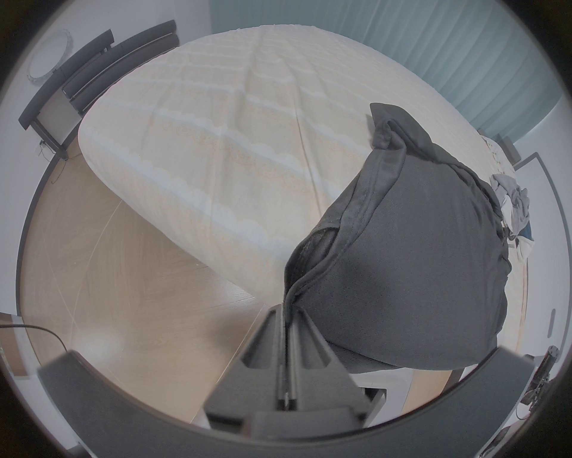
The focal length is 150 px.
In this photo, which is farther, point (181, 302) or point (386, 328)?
point (181, 302)

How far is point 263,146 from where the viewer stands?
5.57 inches

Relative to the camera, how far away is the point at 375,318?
120 millimetres

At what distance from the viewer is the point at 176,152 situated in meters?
0.128

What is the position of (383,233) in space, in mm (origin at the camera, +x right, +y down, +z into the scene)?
(100, 5, 140)

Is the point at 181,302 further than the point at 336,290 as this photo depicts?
Yes

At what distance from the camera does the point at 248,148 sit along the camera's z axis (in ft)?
0.453

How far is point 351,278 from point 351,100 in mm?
262

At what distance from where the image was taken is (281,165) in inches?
5.41

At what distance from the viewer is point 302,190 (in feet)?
0.436

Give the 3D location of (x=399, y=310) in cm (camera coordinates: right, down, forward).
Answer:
(11.8, 8.4, 12.5)

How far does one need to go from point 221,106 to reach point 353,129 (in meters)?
0.167

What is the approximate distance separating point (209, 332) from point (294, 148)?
58.7 cm

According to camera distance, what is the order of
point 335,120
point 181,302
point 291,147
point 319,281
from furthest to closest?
point 181,302
point 335,120
point 291,147
point 319,281

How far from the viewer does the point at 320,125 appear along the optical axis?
0.159m

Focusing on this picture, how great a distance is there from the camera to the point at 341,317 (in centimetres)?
11.6

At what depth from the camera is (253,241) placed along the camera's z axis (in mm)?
119

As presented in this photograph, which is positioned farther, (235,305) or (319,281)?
(235,305)

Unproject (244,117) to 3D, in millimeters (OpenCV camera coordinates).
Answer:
(-46, -127, 149)

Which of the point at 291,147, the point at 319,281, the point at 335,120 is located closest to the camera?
the point at 319,281

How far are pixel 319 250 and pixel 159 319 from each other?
67.7 cm

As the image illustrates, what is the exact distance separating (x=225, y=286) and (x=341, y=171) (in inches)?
18.85

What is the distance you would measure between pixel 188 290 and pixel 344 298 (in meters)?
0.529
